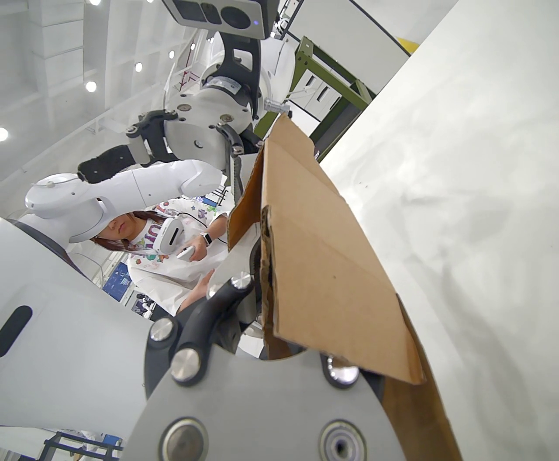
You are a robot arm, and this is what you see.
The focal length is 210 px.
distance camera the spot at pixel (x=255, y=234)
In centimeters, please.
10.6 cm.
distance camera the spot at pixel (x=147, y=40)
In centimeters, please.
439.2 cm.
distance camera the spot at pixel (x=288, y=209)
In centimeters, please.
8.5 cm.
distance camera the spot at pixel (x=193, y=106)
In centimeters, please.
17.7 cm.
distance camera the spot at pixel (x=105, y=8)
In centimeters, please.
322.8 cm.
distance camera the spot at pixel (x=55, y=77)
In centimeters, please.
343.8 cm.
